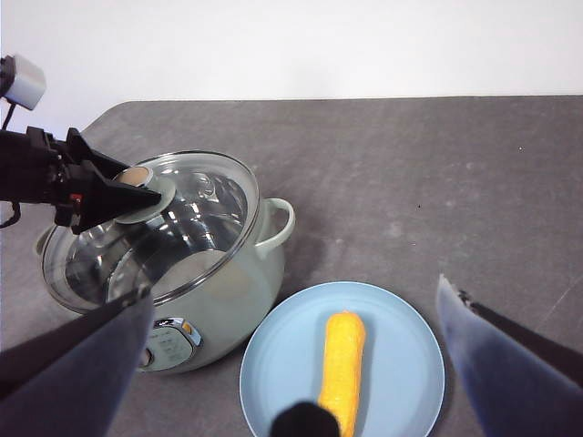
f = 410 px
Input: What's the distance to pixel (107, 15) from the camera position, in cm? Say it as you would aloud.
Output: eighty-five centimetres
Input: what is distance of pixel (428, 350) to the camera
Measure in cm. Say it as you would aloud.
Output: forty-one centimetres
Input: Which has more distance from the camera: pixel (485, 331) or pixel (40, 146)?
Output: pixel (40, 146)
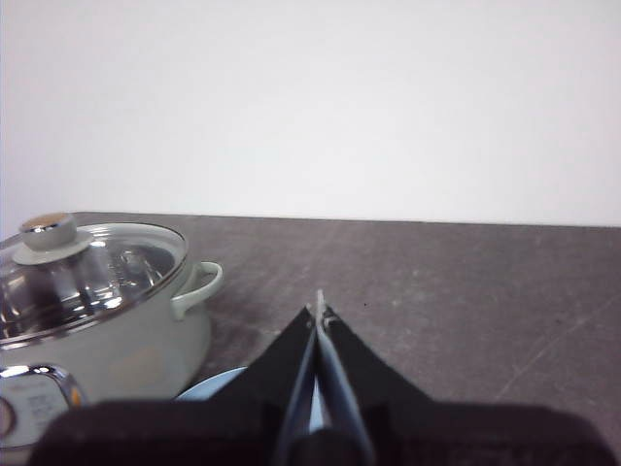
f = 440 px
Input: What's the distance to pixel (20, 345) from the camera position, in cm? Say it as you would aloud.
Output: thirty-two centimetres
Input: what is distance of pixel (115, 233) to the camera
Measure in cm. Say it as you would aloud.
Output: fifty centimetres
Input: Which has more distance from the camera: pixel (383, 384) or pixel (375, 283)?
Output: pixel (375, 283)
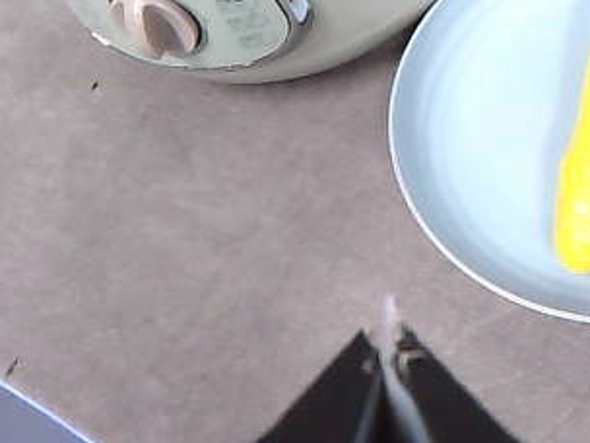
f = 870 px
Input: What's the distance to pixel (499, 12) from the camera position, in cm? Say it as you would aloud.
Output: forty-one centimetres
Input: what is distance of pixel (266, 306) to the camera
Measure in cm. Say it as you would aloud.
Output: forty centimetres
Input: Which has more distance from the camera: pixel (175, 241) or pixel (57, 34)?
Output: pixel (57, 34)
